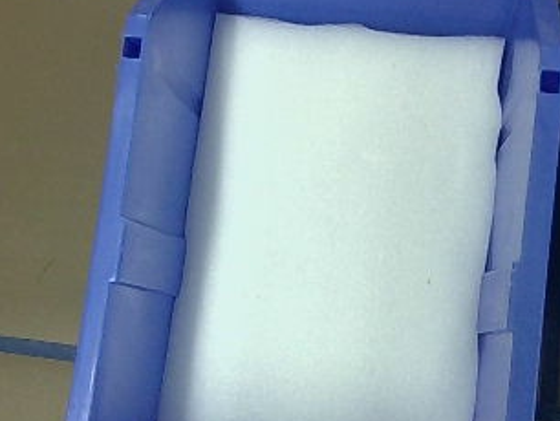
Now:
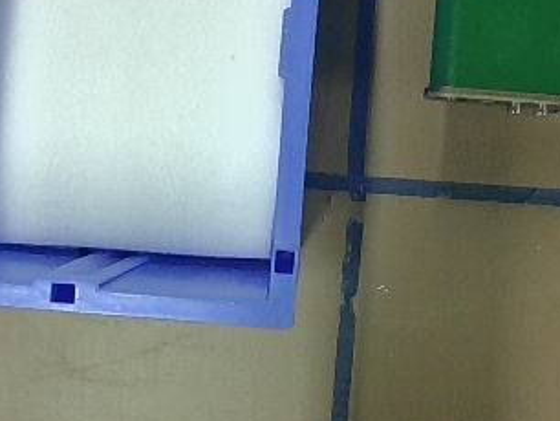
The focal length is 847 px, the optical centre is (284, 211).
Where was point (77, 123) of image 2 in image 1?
[270, 342]
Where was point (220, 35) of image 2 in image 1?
[416, 260]
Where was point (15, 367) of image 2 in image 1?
out of view
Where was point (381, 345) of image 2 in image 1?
out of view
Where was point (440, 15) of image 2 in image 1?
out of view
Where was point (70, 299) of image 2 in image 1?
out of view
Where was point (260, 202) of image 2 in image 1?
out of view
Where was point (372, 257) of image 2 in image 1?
out of view
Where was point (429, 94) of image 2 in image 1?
out of view
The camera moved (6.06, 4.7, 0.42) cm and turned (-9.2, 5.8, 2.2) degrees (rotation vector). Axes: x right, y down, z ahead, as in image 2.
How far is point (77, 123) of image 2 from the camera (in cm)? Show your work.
Same point in image 1: (270, 342)
Lens distortion: small
Without the rotation = (270, 342) rotated by (9.2, -5.8, -2.2) degrees = (187, 207)
Shift in x = 187 - 77 = 110 px
Pixels from centre = 187 - 284 = -97 px
Depth = (focal length * move right - pixels from centre * move ahead) / shift = (847 * 6.06 - (-97) * 0.42) / 110 = (5132.82 - (-40.74)) / 110 = 5173.56 / 110 = 47.0 cm
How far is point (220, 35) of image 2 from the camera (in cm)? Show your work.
Same point in image 1: (416, 260)
Lens distortion: small
Without the rotation = (416, 260) rotated by (9.2, -5.8, -2.2) degrees = (329, 120)
Shift in x = 329 - 220 = 109 px
Pixels from centre = 329 - 284 = 45 px
Depth = (focal length * move right - pixels from centre * move ahead) / shift = (847 * 6.06 - 45 * 0.42) / 109 = (5132.82 - 18.9) / 109 = 5113.92 / 109 = 46.9 cm
